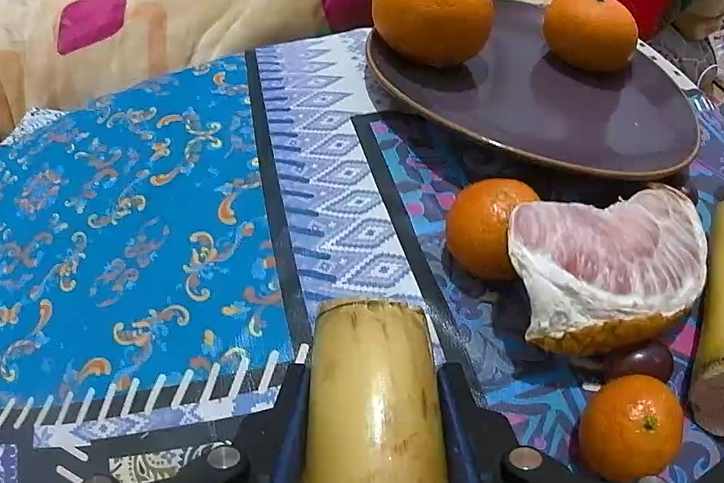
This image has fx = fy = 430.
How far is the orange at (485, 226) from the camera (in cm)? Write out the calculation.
Real size ~ 3.5 cm
Endpoints: (472, 276), (499, 178)
Size in pixels = sqrt((499 - 472)**2 + (276 - 178)**2) = 102 px
Distance from the camera = focal length * real size / size in pixels = 430 * 3.5 / 102 = 14.8 cm
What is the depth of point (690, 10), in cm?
50.0
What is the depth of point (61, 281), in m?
0.150
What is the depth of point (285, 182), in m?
0.181
